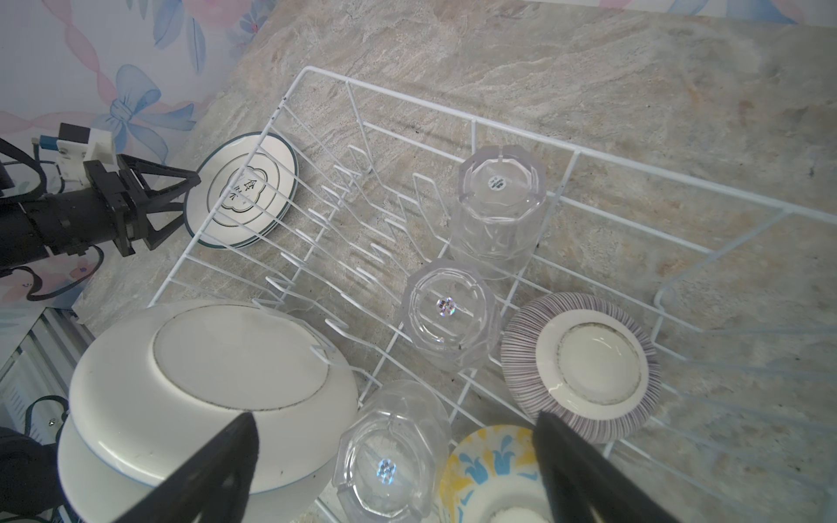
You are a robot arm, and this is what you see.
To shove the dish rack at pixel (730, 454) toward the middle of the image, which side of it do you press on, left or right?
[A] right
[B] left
[A] right
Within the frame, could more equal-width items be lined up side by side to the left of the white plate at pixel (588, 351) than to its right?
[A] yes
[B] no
[A] yes
